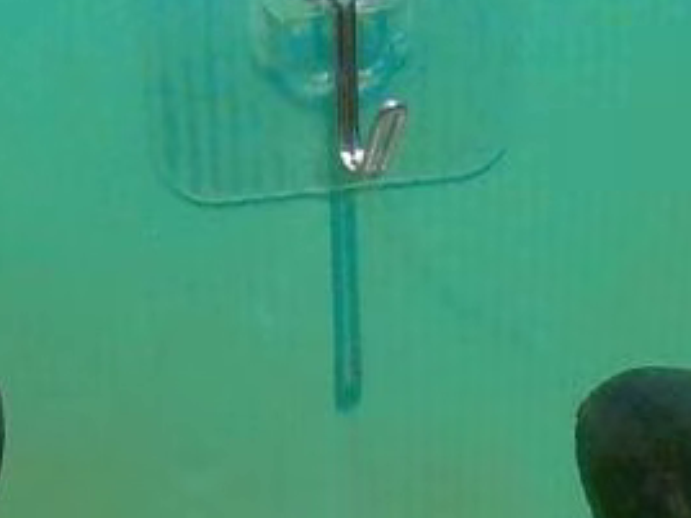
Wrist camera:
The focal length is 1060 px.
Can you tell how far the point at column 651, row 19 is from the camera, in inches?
I'd estimate 6.2 inches.
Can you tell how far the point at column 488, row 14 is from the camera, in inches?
I'd estimate 5.9 inches.
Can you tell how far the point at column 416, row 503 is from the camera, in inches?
I'd estimate 6.9 inches.
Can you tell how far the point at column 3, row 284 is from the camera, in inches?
I'd estimate 5.5 inches.
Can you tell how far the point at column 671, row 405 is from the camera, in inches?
I'd estimate 3.6 inches.
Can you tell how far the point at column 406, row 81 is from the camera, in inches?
I'd estimate 5.9 inches.
